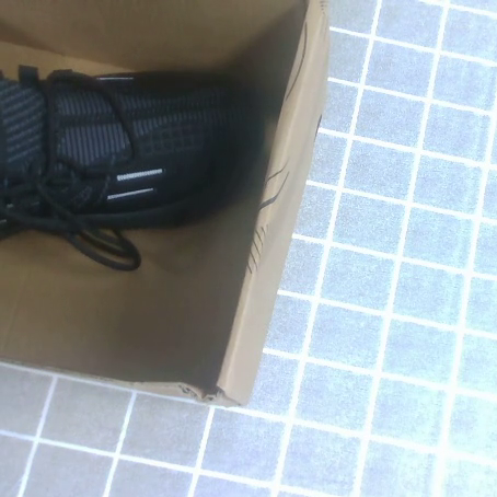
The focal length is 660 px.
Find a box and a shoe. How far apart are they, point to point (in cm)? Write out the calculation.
Box: at (176, 325), depth ≈ 41.2 cm
Shoe: at (107, 153), depth ≈ 37.6 cm
Gap in the image plane ≈ 10.5 cm
Depth gap = 41.2 - 37.6 = 3.6 cm
Distance = √(gap in the image plane² + depth gap²) = √(10.5² + 3.6²) = 11.1 cm
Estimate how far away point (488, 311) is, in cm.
43.3
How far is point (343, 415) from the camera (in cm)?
40.9
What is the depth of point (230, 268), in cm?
42.3
